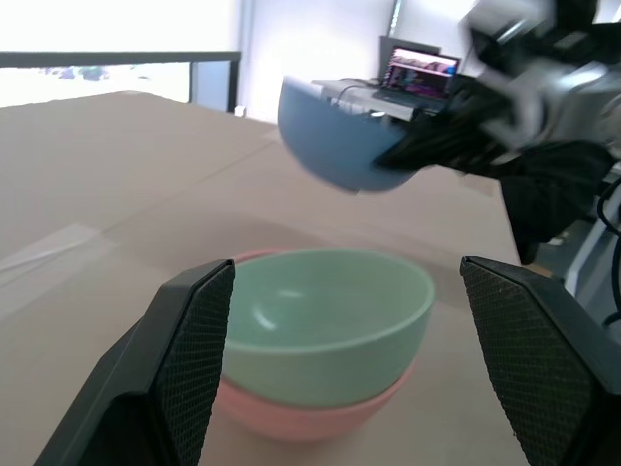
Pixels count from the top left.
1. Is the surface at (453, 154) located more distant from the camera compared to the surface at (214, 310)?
Yep
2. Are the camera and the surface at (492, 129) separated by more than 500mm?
Nope
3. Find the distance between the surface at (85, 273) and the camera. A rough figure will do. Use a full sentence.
The estimated depth of the surface at (85, 273) from the camera is 324mm.
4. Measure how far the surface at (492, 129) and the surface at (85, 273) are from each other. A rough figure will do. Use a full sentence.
The surface at (492, 129) and the surface at (85, 273) sit about 342mm from each other.
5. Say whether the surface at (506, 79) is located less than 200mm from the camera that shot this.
Nope
